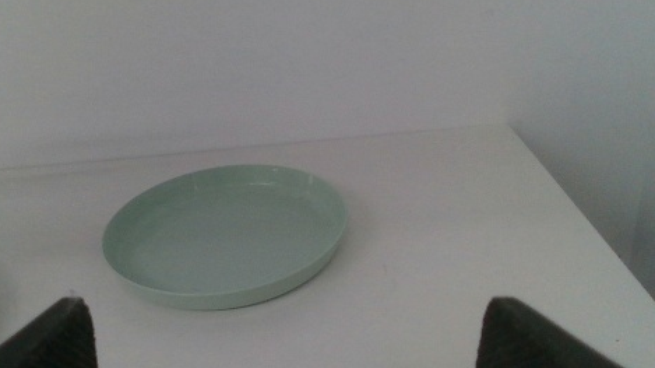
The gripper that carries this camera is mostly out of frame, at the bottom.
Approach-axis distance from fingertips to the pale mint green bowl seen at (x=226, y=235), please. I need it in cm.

34.1cm.

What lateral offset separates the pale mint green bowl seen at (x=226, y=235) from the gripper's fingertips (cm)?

2.6cm left.

